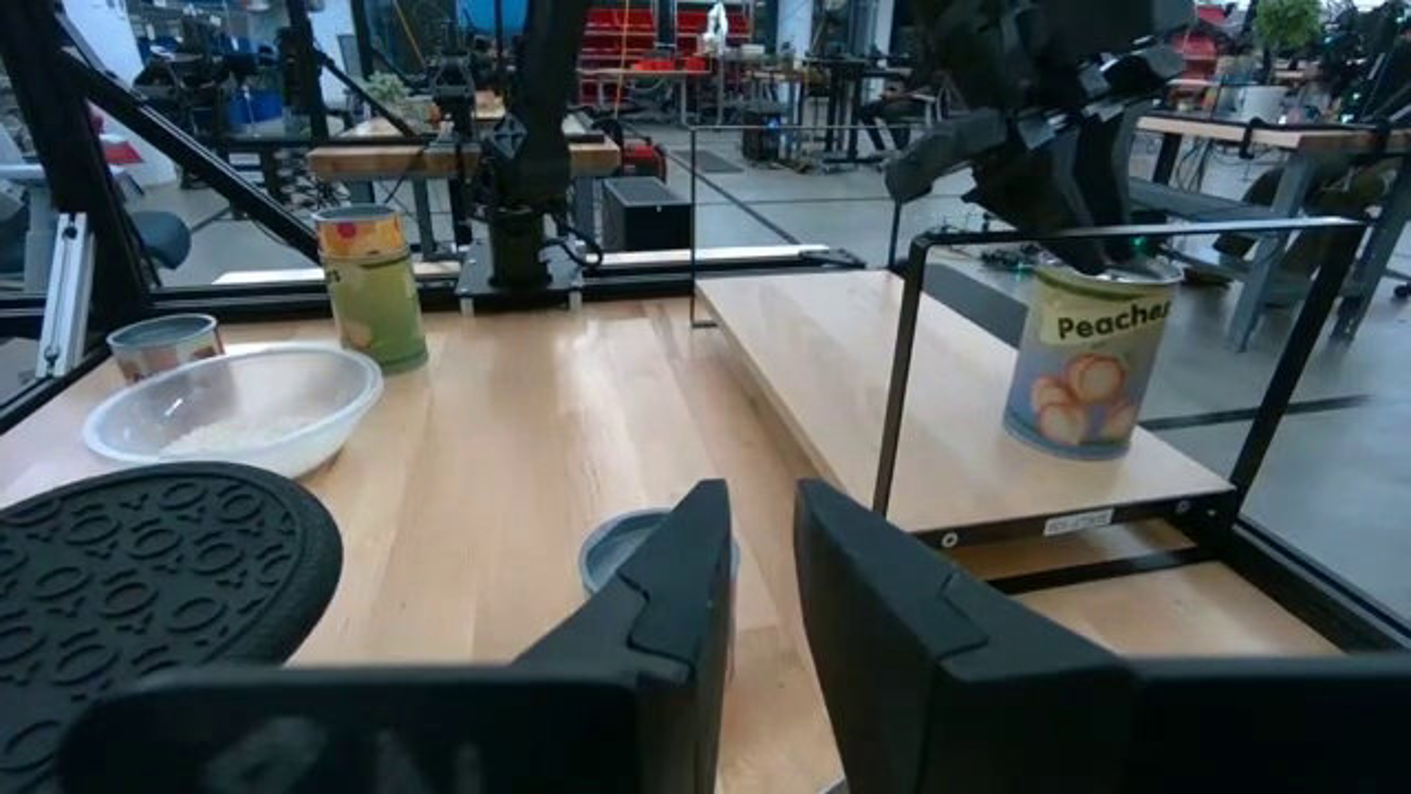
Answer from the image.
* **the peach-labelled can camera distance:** 349 mm
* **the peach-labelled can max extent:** 95 mm
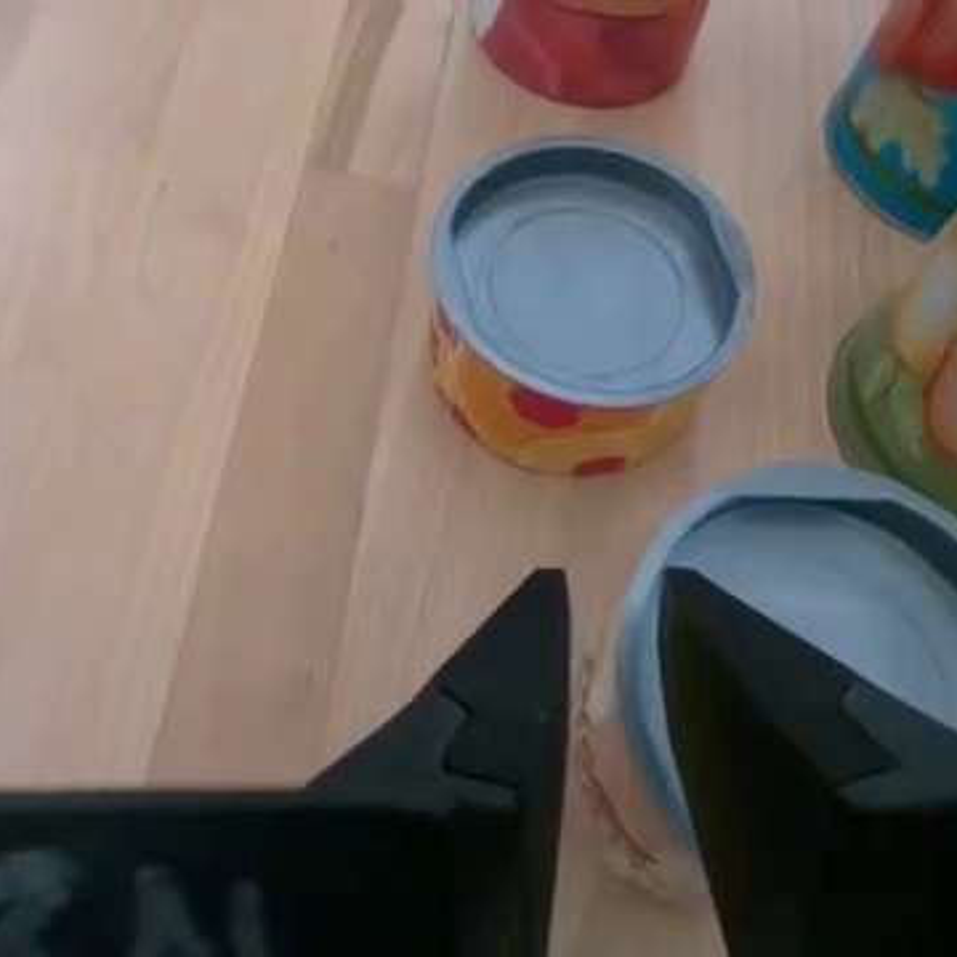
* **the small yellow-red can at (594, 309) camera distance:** 169 mm
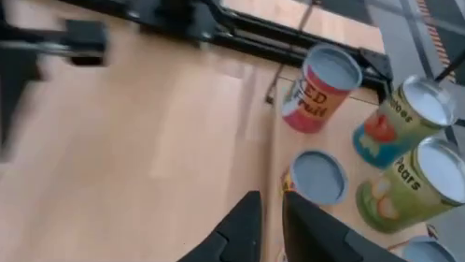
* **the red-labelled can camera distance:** 320 mm
